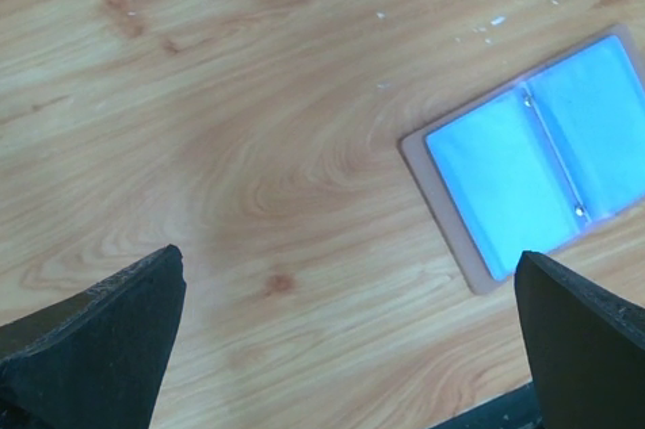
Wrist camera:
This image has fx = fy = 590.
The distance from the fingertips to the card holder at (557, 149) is twenty-three centimetres.
